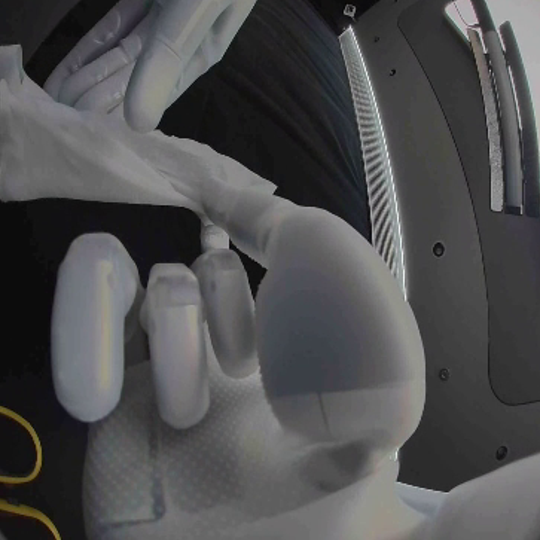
<question>Give me the depth of the spot at (223, 142).</question>
<answer>About 58.5cm.</answer>
<question>Give me the depth of the spot at (341, 113).</question>
<answer>About 124.9cm.</answer>
<question>Give me the depth of the spot at (366, 137).</question>
<answer>About 141.6cm.</answer>
<question>Give me the depth of the spot at (307, 27).</question>
<answer>About 107.9cm.</answer>
<question>Give me the depth of the spot at (374, 185).</question>
<answer>About 138.0cm.</answer>
<question>Give me the depth of the spot at (432, 203).</question>
<answer>About 105.1cm.</answer>
<question>Has the spot at (335, 119) got more than 290cm of space between it and the camera?</question>
<answer>no</answer>
<question>If you stretched a string from the spot at (366, 137) straight to the spot at (341, 113), how long would it be?</question>
<answer>About 32.9cm apart.</answer>
